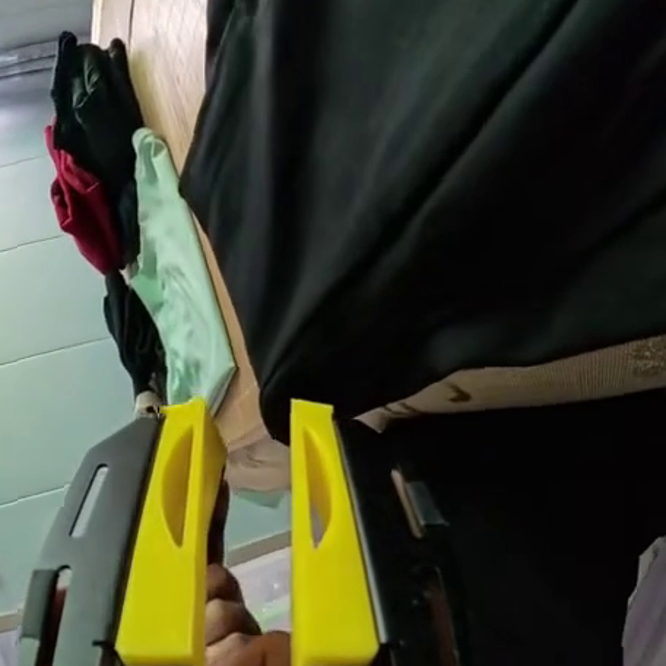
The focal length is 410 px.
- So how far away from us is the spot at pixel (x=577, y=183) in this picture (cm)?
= 9.3
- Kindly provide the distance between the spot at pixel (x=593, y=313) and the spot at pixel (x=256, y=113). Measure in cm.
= 19.0
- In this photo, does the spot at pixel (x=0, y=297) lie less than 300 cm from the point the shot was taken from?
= Yes
